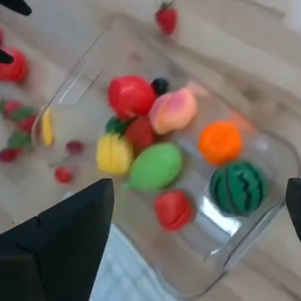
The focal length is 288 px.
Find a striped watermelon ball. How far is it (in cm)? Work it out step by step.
Pixel: (240, 187)
Endpoints: (218, 168), (257, 208)
Apparent size = sqrt((257 - 218)^2 + (208 - 168)^2) = 56 px
True size: about 5.6 cm
Distance from the camera = focal length * true size / apparent size = 288 * 5.6 / 56 = 28.8 cm
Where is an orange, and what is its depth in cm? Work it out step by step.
Pixel: (219, 141)
Endpoints: (199, 149), (242, 135)
Apparent size = sqrt((242 - 199)^2 + (149 - 135)^2) = 45 px
True size: about 5.1 cm
Distance from the camera = focal length * true size / apparent size = 288 * 5.1 / 45 = 32.6 cm
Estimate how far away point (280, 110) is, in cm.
35.2
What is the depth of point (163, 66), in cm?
40.4
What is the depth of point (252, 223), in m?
0.339
